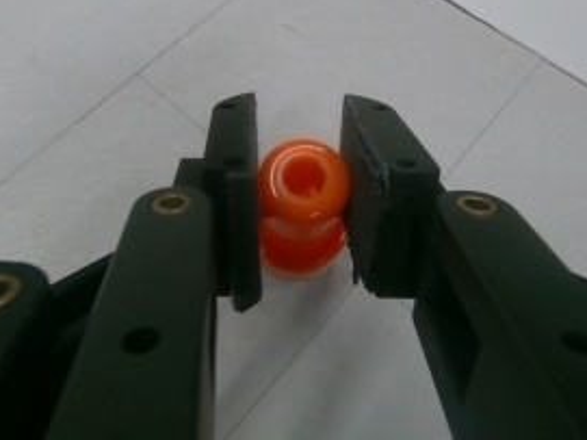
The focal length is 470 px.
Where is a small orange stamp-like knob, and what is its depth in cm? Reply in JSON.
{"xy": [302, 180], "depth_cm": 10.6}
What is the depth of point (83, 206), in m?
0.129
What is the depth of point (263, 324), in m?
0.118
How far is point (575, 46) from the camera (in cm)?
15.3
